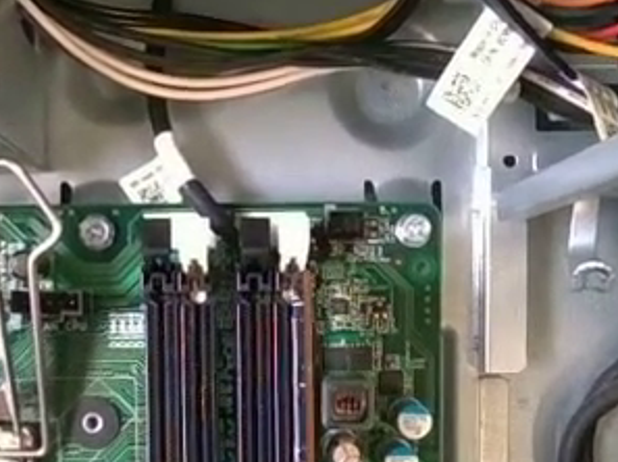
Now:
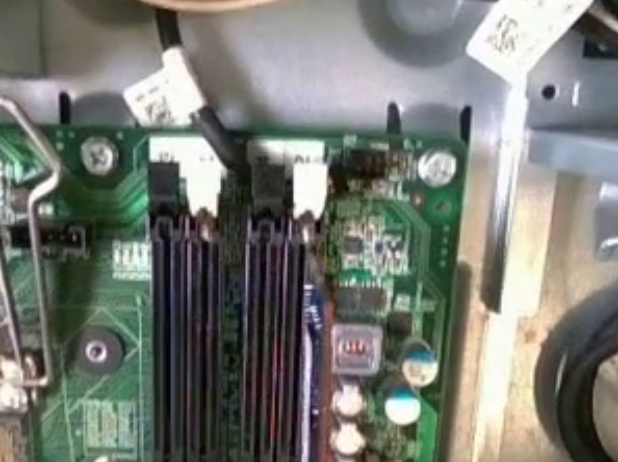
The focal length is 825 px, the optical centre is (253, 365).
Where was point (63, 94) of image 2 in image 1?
[64, 183]
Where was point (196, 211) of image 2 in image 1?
[188, 265]
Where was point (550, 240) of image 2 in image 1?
[529, 303]
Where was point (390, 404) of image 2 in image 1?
[388, 461]
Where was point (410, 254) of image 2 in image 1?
[396, 314]
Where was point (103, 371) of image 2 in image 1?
[99, 443]
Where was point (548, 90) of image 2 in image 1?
[508, 159]
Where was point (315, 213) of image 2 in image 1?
[300, 262]
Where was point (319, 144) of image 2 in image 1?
[301, 214]
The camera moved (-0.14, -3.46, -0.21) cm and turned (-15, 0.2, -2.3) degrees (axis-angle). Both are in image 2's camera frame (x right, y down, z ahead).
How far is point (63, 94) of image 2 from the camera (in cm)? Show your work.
In image 1: (64, 183)
Lens distortion: small
Corrected for the turn = (64, 183) rotated by (15, -0.2, 2.3) degrees = (54, -72)
Disparity in y = -72 - 94 = -166 px
Pixels from centre = -72 - 365 = -437 px
Depth = (focal length × move down - pixels from centre × move ahead) / disparity = (825 × (-3.46) - (-437) × (-0.21)) / (-166) = (-2854.5 - 91.77) / (-166) = -2946.27 / (-166) = 17.7 cm
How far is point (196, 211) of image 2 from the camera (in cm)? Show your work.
In image 1: (188, 265)
Lens distortion: small
Corrected for the turn = (188, 265) rotated by (15, -0.2, 2.3) degrees = (189, 30)
Disparity in y = 30 - 211 = -181 px
Pixels from centre = 30 - 365 = -335 px
Depth = (focal length × move down - pixels from centre × move ahead) / disparity = (825 × (-3.46) - (-335) × (-0.21)) / (-181) = (-2854.5 - 70.35) / (-181) = -2924.85 / (-181) = 16.2 cm
